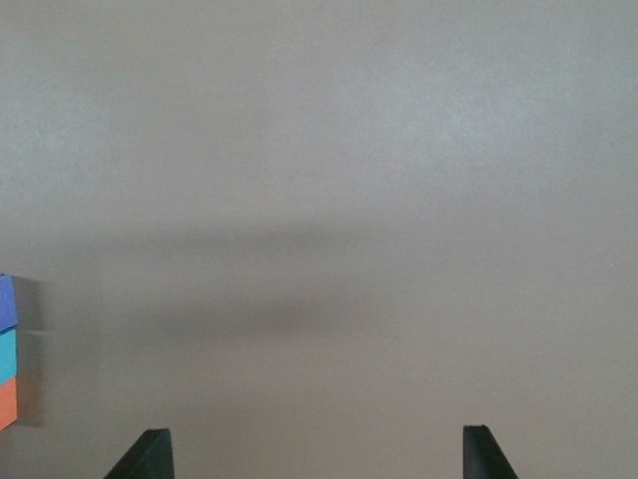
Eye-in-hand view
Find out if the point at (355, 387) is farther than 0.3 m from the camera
yes
